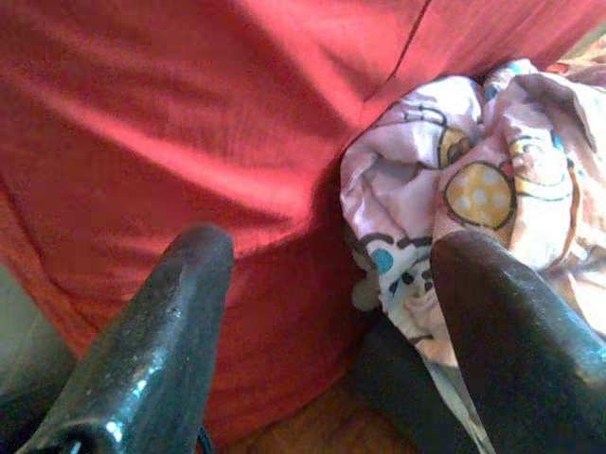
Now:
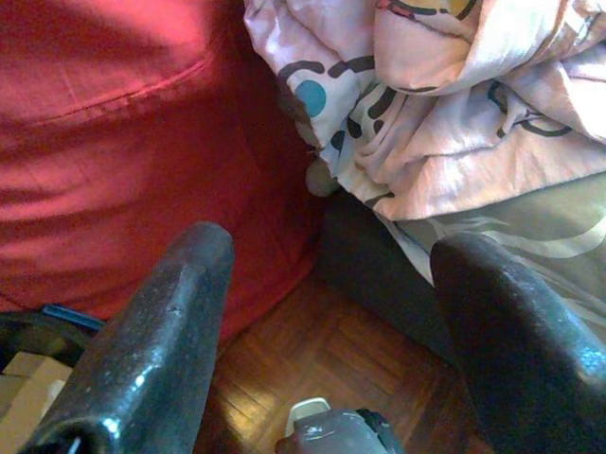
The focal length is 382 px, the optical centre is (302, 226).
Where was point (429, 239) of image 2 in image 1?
[458, 377]
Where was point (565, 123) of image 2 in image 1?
hidden
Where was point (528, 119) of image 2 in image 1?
hidden
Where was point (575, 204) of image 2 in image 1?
hidden
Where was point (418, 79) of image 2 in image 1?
hidden
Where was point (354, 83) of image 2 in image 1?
[414, 253]
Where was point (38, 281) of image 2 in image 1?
hidden
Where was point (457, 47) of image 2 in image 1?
hidden
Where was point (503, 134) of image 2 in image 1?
hidden
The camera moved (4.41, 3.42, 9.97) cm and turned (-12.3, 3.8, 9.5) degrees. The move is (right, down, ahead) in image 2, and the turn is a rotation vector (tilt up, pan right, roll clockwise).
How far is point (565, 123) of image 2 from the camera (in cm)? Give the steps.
Same point in image 1: hidden, so can't triangulate
Depth by eye ≈ 24.9 cm
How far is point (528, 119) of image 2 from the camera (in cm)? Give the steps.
Same point in image 1: hidden, so can't triangulate
Depth by eye ≈ 26.2 cm
